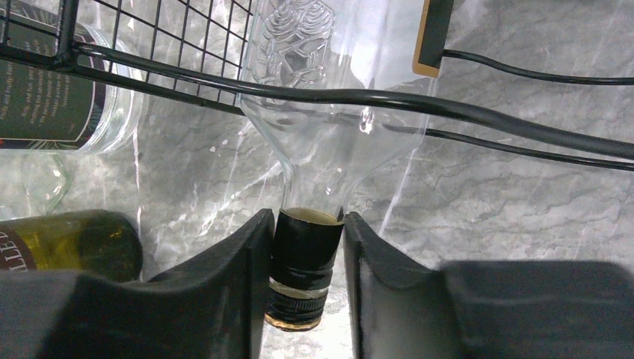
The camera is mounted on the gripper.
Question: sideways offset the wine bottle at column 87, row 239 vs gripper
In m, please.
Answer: Around 0.149 meters left.

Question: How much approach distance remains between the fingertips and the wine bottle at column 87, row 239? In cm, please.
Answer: 2.2 centimeters.

